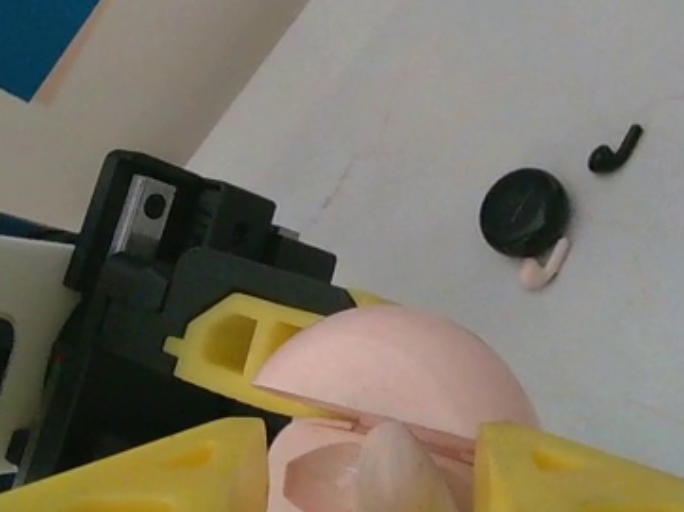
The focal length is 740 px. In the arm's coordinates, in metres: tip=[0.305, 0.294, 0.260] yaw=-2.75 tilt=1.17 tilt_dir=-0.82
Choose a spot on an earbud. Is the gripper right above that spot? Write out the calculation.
Earbud: pixel (401, 488)
Spot straight below the gripper: (371, 453)
Offset right in the image ~ 0.007 m
Offset up in the image ~ -0.005 m
Image right, in the arm's axes = (cos(yaw), sin(yaw)) = (cos(-2.75), sin(-2.75)) = (-0.924, -0.382)
Image up, in the arm's axes = (-sin(yaw), cos(yaw)) = (0.382, -0.924)
Move = offset right * image right + offset up * image up = 0.007 * (-0.924, -0.382) + (-0.005) * (0.382, -0.924) = (-0.008, 0.002) m
Goal = tip + move = (0.305, 0.294) + (-0.008, 0.002) = (0.297, 0.296) m
Length of the move = sqrt((-0.008)**2 + 0.002**2) = 0.008 m
Lined up (within 0.02 m)? 0.008 < 0.02, so yes
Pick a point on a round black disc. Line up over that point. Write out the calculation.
Round black disc: pixel (524, 212)
Spot straight below the gripper: (371, 453)
Offset right in the image ~ -0.086 m, ignoring height (the point only appears right of the landing spot because of the viewpoint)
Offset up in the image ~ 0.175 m
Image right, in the arm's axes = (cos(yaw), sin(yaw)) = (cos(-2.75), sin(-2.75)) = (-0.924, -0.382)
Image up, in the arm's axes = (-sin(yaw), cos(yaw)) = (0.382, -0.924)
Move = offset right * image right + offset up * image up = -0.086 * (-0.924, -0.382) + 0.175 * (0.382, -0.924) = (0.146, -0.129) m
Goal = tip + move = (0.305, 0.294) + (0.146, -0.129) = (0.451, 0.165) m
Length of the move = sqrt(0.146**2 + (-0.129)**2) = 0.195 m
Lined up already (within 0.02 m)? 0.195 >= 0.02, so no
